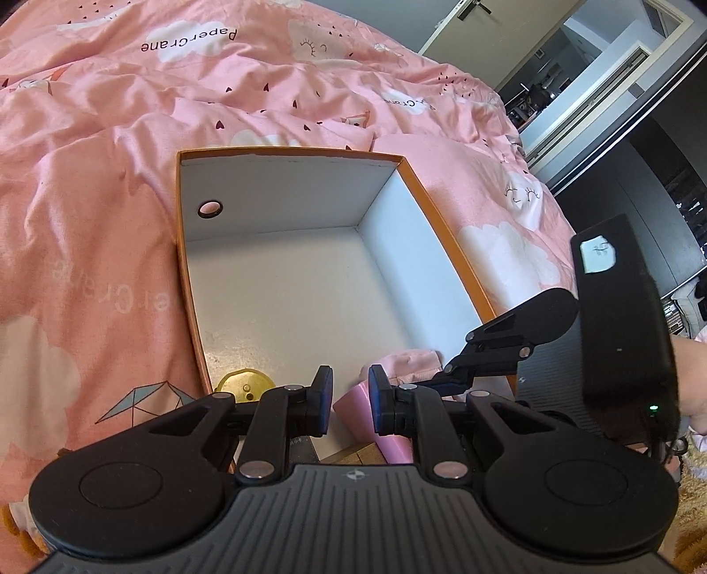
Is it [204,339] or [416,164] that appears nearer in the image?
[204,339]

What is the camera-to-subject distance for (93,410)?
16.8 cm

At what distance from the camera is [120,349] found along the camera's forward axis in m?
0.20

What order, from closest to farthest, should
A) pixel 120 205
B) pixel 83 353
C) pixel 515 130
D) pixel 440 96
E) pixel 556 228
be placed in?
pixel 83 353 < pixel 120 205 < pixel 556 228 < pixel 440 96 < pixel 515 130

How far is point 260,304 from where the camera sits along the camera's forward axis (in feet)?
1.00

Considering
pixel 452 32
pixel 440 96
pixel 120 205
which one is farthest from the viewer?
pixel 452 32

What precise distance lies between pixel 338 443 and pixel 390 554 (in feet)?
0.81

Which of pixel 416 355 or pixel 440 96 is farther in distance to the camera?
pixel 440 96

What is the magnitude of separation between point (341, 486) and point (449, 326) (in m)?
0.27

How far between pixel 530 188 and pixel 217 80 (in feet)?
2.14

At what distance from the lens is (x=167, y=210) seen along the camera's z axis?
0.27 m

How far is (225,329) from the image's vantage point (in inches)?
10.98

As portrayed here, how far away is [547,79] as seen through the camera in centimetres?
354.3

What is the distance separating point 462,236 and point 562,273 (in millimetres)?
152

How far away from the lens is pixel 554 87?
139.51 inches

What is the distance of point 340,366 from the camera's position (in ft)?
1.02

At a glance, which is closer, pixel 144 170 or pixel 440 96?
pixel 144 170

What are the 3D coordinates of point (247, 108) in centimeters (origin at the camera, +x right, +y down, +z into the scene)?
(-15.8, -27.3, 40.8)

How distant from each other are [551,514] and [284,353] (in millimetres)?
270

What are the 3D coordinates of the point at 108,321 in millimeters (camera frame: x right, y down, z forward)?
(-187, 20, 196)

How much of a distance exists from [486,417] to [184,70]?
585 millimetres

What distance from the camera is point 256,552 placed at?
3.8 cm

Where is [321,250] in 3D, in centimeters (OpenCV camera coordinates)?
(-3.8, -5.0, 36.1)
